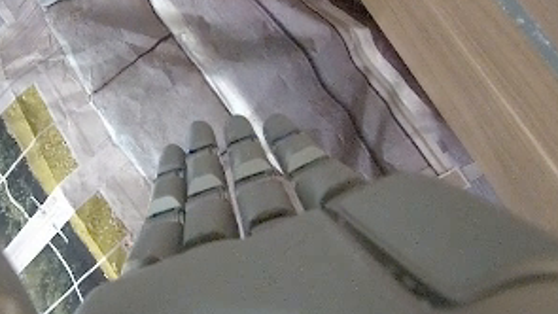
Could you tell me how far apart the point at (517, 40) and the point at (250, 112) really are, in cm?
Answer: Estimated: 31.7 centimeters.
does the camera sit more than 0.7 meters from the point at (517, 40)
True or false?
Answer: false
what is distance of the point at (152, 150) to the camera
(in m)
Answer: 0.563 meters or so.
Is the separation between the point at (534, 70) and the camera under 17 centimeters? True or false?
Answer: false
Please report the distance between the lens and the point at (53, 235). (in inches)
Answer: Around 22.0 inches.
